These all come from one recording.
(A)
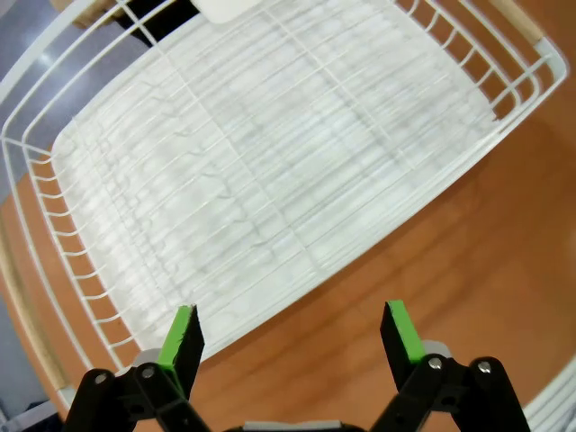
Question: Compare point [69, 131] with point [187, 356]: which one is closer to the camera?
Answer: That would be point [187, 356].

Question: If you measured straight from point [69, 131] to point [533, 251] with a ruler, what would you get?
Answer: Roughly 53.8cm.

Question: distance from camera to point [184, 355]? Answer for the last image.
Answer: Looks like 11.4cm.

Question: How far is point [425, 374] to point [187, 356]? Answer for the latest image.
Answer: roughly 8.9cm

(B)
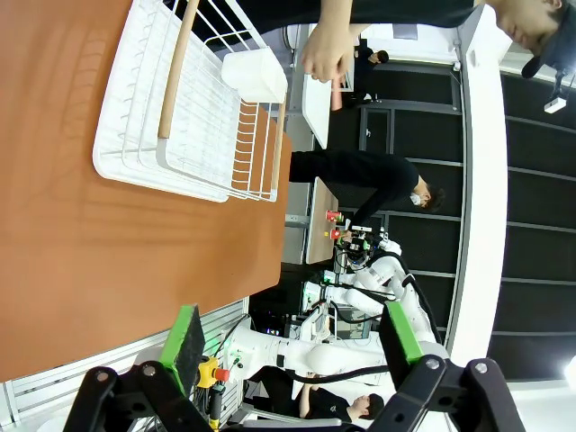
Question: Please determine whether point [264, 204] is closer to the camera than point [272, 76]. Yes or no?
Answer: no

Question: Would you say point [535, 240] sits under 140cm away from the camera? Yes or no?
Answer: no

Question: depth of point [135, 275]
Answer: Its depth is about 48.8cm.

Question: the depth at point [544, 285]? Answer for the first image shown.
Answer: Roughly 25.8cm from the viewpoint.

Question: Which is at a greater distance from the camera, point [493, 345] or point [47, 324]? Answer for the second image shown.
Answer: Point [493, 345], I'd say.

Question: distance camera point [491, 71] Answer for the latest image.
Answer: Estimated at 317.8cm.

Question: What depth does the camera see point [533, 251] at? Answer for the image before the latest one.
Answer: About 26.3cm.

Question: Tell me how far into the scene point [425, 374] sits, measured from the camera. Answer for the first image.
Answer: Close to 9.1cm.

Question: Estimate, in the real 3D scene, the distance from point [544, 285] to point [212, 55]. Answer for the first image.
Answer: roughly 42.9cm

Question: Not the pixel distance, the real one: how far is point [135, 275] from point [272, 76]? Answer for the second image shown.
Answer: Around 46.6cm.

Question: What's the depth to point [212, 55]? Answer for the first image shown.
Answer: Roughly 31.6cm from the viewpoint.

